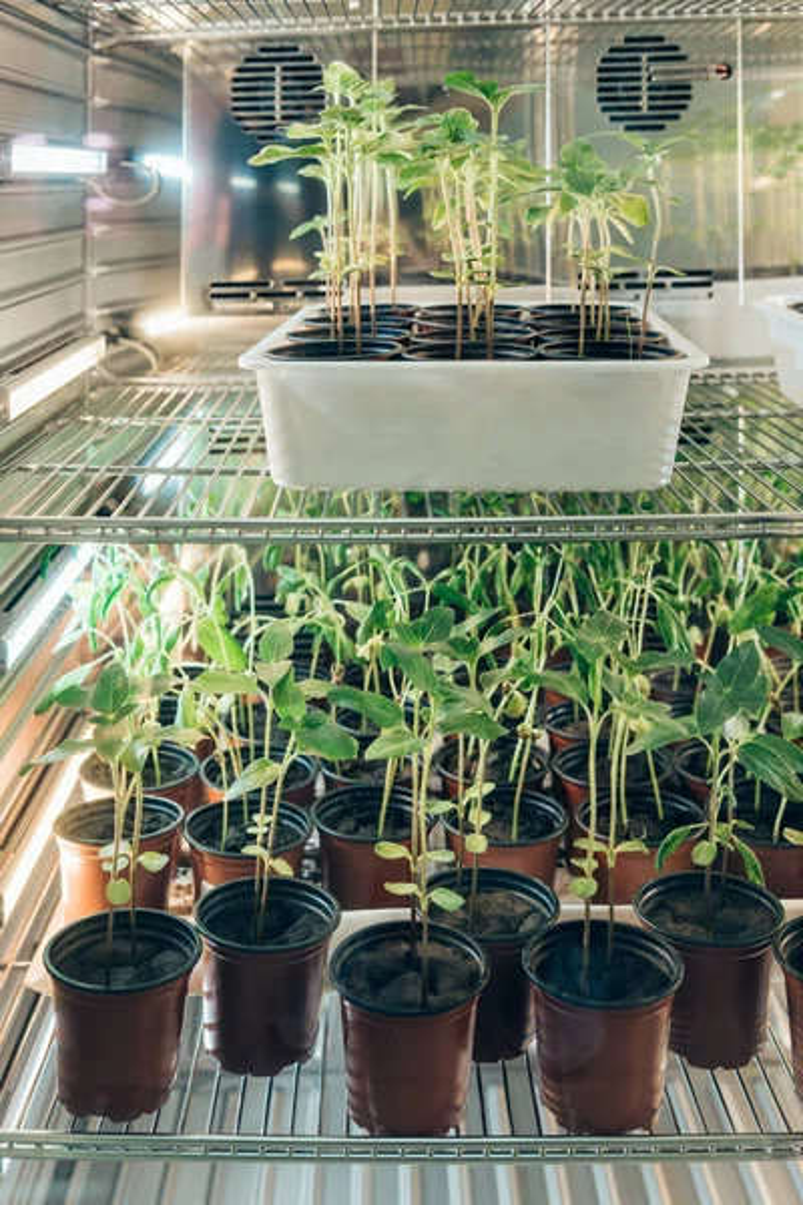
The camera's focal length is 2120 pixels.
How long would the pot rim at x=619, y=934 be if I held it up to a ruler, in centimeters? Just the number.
10
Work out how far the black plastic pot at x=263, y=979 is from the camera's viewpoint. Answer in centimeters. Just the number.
130
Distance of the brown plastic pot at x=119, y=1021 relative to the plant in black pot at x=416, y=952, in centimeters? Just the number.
19
